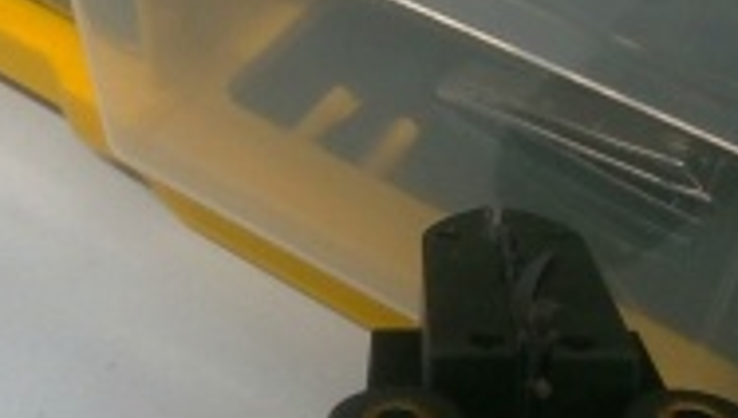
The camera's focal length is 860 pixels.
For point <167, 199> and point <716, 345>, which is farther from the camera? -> point <167, 199>
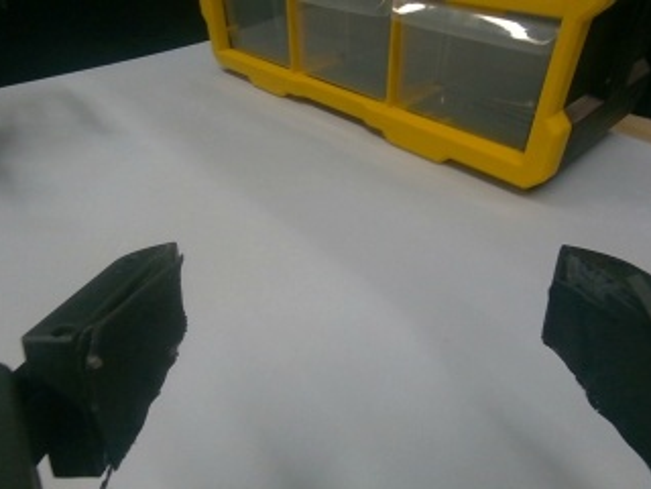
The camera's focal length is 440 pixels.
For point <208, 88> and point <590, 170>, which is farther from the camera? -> point <208, 88>
